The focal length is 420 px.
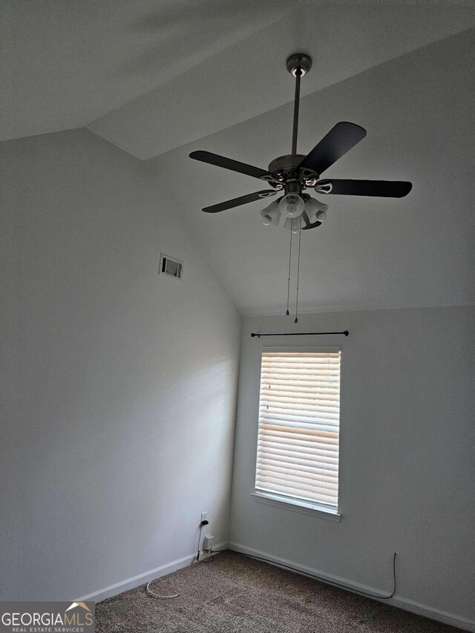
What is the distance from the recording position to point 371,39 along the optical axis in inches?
77.9

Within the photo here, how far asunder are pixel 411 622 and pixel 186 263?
336 centimetres

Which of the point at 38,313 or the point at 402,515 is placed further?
the point at 402,515

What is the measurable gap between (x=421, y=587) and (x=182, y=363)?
259 cm

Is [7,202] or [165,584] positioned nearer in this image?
[7,202]

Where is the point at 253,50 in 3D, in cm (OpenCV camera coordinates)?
(8, -130, 206)

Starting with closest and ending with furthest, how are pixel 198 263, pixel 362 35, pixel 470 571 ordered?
1. pixel 362 35
2. pixel 470 571
3. pixel 198 263

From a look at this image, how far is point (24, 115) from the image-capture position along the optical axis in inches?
84.9

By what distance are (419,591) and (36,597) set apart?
2.73 m

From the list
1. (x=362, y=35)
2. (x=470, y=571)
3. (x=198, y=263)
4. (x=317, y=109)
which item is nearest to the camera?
(x=362, y=35)

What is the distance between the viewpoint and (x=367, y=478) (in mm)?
3584

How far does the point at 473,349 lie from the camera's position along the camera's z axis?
3260mm

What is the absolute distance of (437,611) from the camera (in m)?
3.12

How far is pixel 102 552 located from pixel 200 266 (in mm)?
2550

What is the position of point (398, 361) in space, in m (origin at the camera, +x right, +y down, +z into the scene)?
(1.37, 0.39, 3.60)

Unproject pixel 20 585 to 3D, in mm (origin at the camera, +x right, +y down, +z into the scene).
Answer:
(-1313, 1625, 2551)

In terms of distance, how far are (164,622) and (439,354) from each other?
2.81 metres

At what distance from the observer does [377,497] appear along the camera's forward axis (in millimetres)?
3506

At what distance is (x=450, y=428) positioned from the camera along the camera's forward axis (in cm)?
327

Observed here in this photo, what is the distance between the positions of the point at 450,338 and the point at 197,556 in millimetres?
2946

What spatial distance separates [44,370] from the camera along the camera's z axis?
2.75m

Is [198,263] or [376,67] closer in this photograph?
[376,67]

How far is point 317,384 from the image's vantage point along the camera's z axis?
13.2 ft
